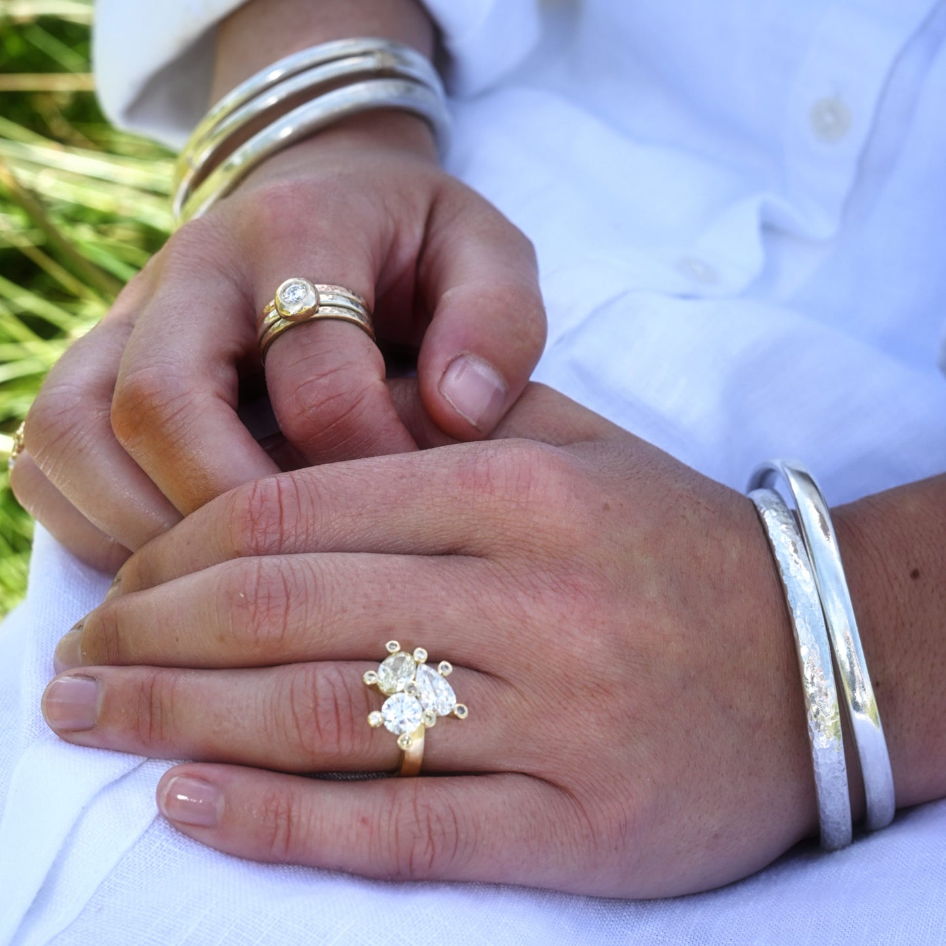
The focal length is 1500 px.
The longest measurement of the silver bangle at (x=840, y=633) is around 67 mm.
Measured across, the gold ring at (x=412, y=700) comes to 21 mm.
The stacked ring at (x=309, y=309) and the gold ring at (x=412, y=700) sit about 78 mm from each other.
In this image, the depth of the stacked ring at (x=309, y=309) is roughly 284 mm.
